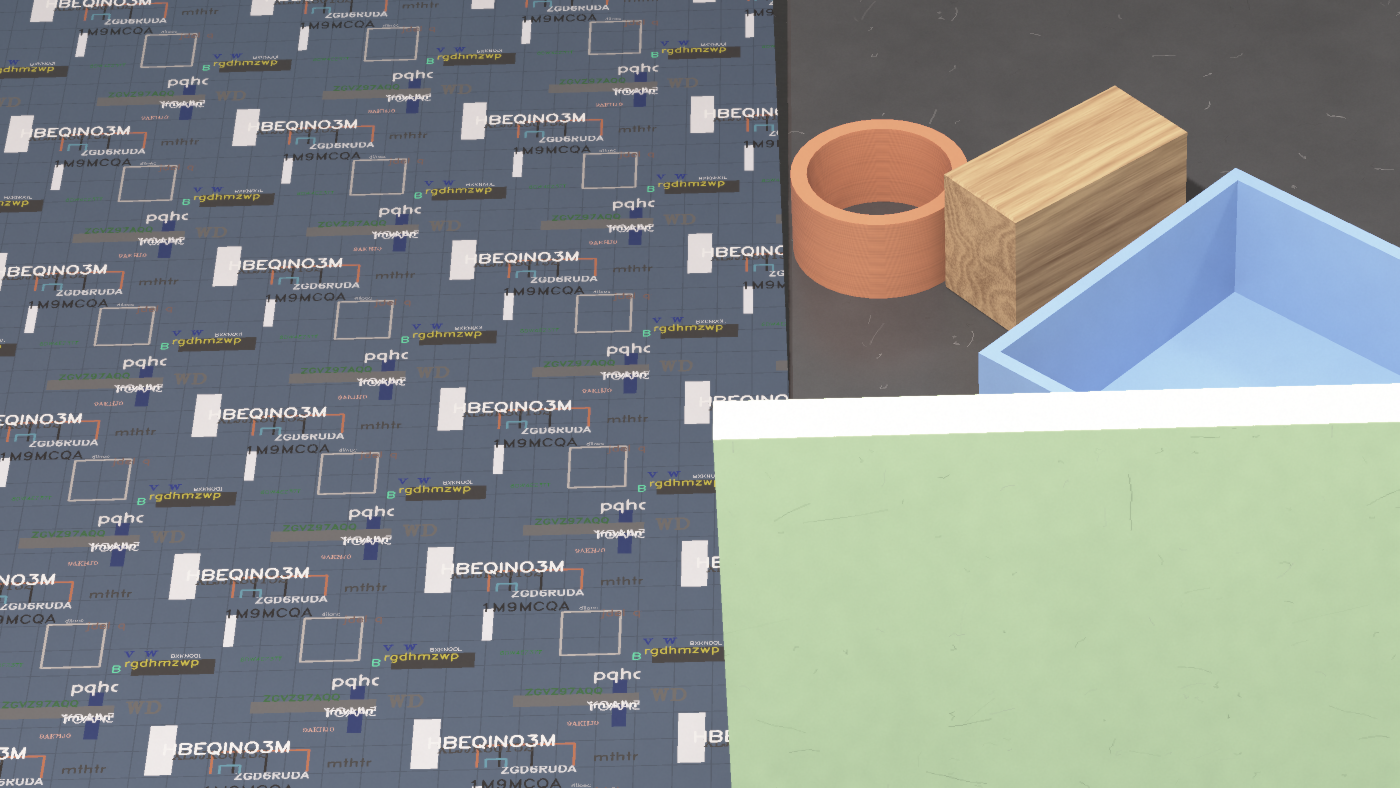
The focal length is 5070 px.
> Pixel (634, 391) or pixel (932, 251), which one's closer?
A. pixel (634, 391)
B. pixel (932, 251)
B.
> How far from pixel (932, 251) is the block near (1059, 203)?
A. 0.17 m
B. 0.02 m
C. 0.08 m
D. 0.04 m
C.
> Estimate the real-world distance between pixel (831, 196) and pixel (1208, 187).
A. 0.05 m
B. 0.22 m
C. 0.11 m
B.
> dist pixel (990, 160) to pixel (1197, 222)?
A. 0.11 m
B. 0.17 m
A.
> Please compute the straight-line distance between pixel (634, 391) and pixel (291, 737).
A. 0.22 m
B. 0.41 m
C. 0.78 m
B.
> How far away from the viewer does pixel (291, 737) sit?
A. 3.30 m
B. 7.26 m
A.
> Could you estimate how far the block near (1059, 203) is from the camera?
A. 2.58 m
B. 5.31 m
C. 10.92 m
A.
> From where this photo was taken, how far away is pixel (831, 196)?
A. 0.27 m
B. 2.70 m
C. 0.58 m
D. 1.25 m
B.
